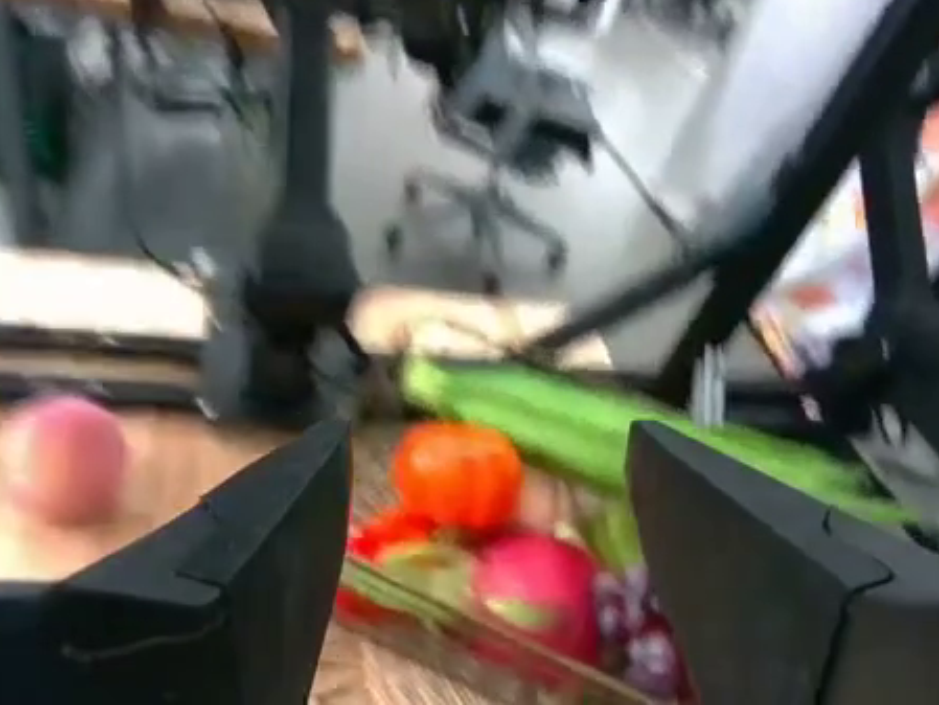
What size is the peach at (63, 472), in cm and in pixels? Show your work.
Real size ≈ 8.7 cm
Edge pixels: (63, 394), (63, 526)
Apparent size = 526 − 394 = 132 px
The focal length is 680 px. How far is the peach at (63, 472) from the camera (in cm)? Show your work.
Depth = focal length × real size / apparent size = 680 × 8.7 / 132 = 44.8 cm
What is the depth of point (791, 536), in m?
0.067
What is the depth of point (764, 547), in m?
0.070
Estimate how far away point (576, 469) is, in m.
0.434
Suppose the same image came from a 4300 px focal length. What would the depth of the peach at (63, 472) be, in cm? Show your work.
Depth = focal length × real size / apparent size = 4300 × 8.7 / 132 = 283.4 cm
